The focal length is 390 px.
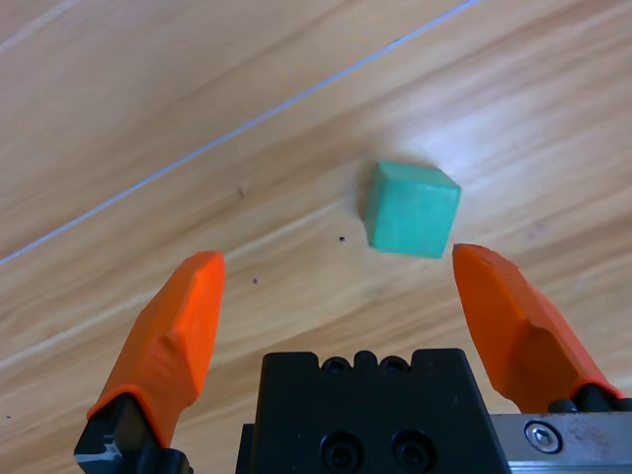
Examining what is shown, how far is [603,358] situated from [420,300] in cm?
14.7

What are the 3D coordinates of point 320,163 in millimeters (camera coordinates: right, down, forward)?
(3, -47, 238)

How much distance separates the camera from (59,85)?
22.7cm

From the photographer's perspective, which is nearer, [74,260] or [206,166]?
[206,166]

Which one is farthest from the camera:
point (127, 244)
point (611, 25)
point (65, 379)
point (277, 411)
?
point (65, 379)

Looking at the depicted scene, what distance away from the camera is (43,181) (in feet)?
0.820

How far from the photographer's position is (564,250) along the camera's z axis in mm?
252

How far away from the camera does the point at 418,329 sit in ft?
0.918

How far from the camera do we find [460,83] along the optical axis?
217mm

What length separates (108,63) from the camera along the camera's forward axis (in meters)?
0.221

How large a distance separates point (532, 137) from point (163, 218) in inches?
9.22

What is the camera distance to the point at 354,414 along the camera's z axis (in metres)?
0.068

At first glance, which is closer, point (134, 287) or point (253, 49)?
point (253, 49)

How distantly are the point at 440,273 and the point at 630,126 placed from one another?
0.137 m

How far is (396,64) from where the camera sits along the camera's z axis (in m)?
0.215

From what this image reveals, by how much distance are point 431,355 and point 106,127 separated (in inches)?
9.28

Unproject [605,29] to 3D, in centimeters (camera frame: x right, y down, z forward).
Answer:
(15.3, -11.2, 20.3)

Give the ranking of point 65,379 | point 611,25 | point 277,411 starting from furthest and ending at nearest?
point 65,379 > point 611,25 > point 277,411

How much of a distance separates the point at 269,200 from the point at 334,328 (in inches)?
4.13

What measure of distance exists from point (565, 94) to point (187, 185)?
22.9 cm

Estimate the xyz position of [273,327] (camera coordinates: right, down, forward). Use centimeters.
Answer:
(-3.1, 6.4, 28.5)

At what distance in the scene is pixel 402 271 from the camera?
0.263 meters

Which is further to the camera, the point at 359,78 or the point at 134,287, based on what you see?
the point at 134,287
